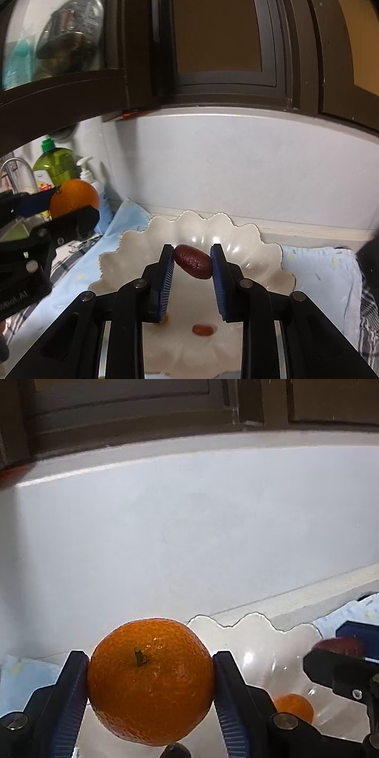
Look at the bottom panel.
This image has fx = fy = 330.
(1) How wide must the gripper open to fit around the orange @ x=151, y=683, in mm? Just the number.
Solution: 41
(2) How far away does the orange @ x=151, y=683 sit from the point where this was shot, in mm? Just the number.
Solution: 95
